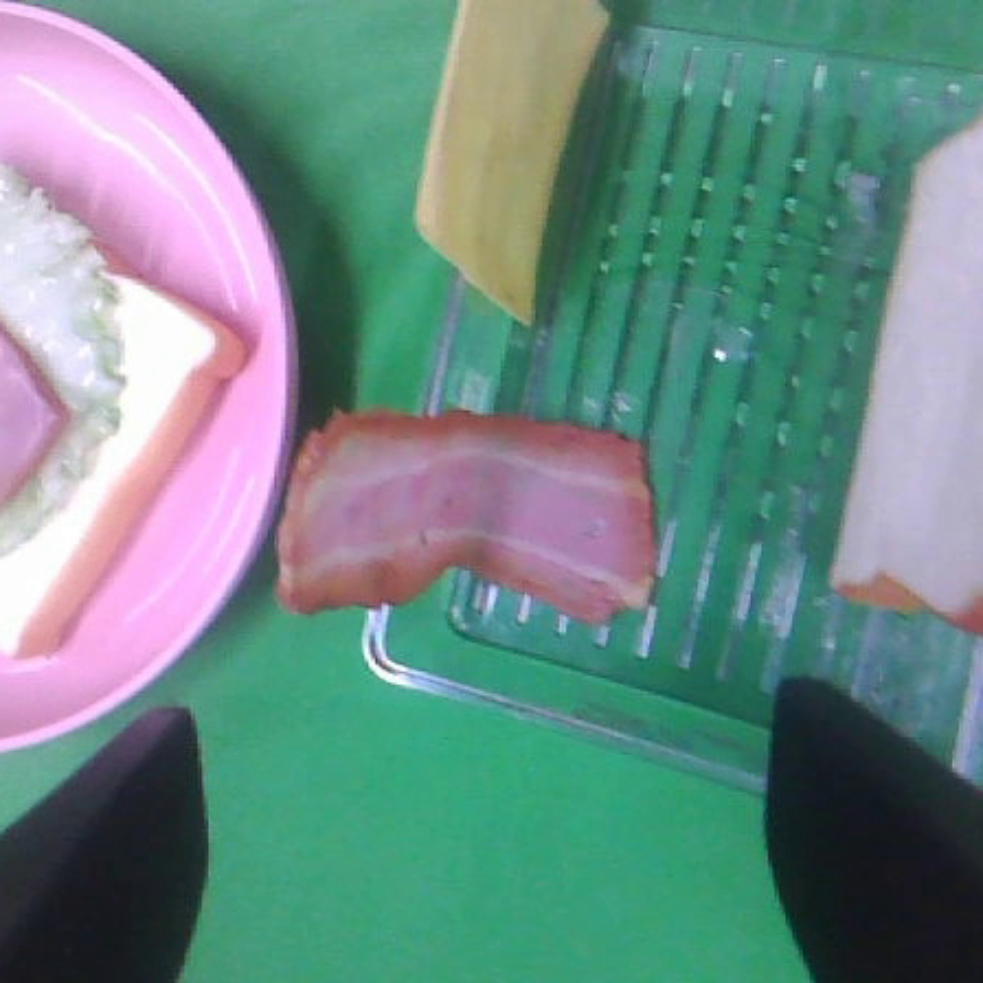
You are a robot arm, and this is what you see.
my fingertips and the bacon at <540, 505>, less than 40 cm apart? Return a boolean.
true
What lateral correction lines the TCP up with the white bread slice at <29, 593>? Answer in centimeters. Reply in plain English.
Just about 11.8 cm left.
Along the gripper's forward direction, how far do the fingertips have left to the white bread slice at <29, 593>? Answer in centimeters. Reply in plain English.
That'd be 17.8 cm.
